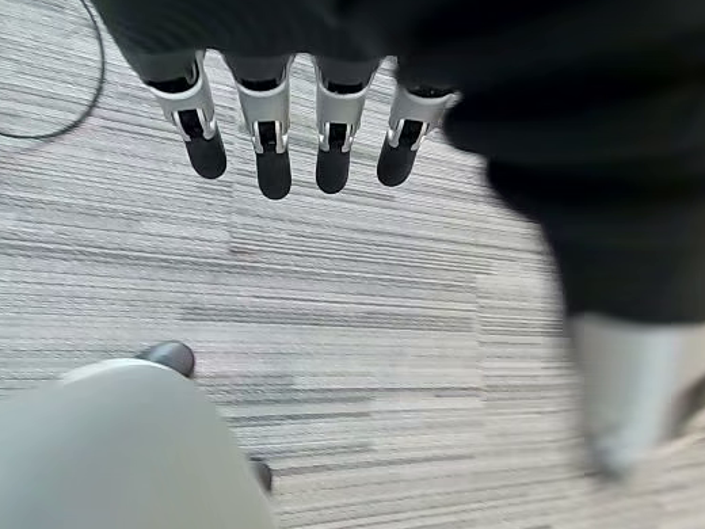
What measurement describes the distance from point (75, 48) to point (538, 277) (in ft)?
2.676

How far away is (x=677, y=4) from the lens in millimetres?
61

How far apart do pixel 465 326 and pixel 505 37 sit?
0.688 metres

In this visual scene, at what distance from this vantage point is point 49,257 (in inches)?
19.05

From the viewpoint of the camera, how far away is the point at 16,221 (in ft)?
1.559

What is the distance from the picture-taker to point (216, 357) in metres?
0.541

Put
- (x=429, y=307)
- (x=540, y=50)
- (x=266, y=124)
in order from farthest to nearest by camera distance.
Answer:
(x=429, y=307) > (x=266, y=124) > (x=540, y=50)

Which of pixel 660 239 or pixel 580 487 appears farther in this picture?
pixel 580 487

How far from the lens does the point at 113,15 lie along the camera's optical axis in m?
0.077

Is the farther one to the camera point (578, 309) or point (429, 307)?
point (429, 307)

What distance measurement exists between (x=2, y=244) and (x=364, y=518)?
1.889 ft

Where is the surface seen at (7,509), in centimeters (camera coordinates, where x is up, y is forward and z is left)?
(-9.5, 15.5, 13.3)

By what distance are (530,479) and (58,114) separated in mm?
886

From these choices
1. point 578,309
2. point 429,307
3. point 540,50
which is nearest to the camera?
point 540,50

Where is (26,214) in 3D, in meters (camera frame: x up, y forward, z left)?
(0.058, 0.480, 0.379)

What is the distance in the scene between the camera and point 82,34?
1.753ft

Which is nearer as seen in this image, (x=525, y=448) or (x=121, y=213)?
(x=121, y=213)

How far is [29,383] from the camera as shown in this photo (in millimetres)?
460

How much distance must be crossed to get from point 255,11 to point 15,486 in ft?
0.660

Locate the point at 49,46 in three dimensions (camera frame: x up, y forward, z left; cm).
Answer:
(26.9, 51.5, 37.4)

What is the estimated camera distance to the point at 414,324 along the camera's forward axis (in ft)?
2.233

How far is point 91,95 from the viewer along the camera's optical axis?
0.527 meters

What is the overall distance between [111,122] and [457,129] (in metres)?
0.570
